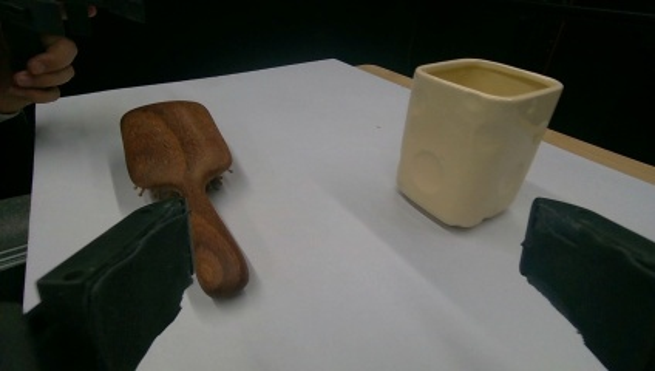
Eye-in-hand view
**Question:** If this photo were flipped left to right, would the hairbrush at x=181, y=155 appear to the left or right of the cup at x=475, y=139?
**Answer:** right

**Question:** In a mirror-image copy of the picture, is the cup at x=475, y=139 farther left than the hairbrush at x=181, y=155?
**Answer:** yes

